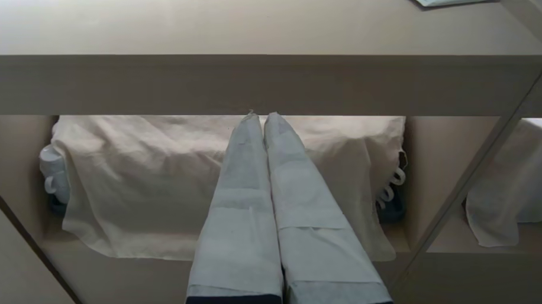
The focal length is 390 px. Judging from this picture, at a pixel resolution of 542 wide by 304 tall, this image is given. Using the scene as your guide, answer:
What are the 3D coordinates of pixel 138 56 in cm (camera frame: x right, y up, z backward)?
(-15.8, 11.4, -44.6)

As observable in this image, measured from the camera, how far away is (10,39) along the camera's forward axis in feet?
1.492

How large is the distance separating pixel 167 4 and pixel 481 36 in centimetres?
41.4

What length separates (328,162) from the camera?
0.772 m

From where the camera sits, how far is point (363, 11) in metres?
0.543

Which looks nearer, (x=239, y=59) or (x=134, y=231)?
(x=239, y=59)

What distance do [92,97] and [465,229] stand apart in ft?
2.690

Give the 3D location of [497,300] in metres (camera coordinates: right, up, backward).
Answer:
(0.572, -0.379, -1.053)

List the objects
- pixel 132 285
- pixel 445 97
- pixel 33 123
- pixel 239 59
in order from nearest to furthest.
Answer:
pixel 239 59 → pixel 445 97 → pixel 33 123 → pixel 132 285

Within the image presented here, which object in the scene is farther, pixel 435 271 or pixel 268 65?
pixel 435 271

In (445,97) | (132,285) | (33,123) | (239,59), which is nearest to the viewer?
(239,59)

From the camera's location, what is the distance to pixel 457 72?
1.629 ft

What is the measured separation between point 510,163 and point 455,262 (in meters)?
0.239

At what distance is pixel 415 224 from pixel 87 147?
0.696m

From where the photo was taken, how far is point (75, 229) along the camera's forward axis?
796 mm

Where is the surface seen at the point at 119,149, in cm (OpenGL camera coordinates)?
(-31.1, 0.5, -76.4)

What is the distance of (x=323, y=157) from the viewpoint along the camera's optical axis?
76.9 cm

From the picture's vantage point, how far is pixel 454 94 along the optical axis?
524 millimetres

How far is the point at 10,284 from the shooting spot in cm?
88.1

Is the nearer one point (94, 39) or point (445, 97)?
point (94, 39)

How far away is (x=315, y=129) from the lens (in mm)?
788

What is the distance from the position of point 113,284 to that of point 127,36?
67.8cm

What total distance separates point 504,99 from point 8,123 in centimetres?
80.3
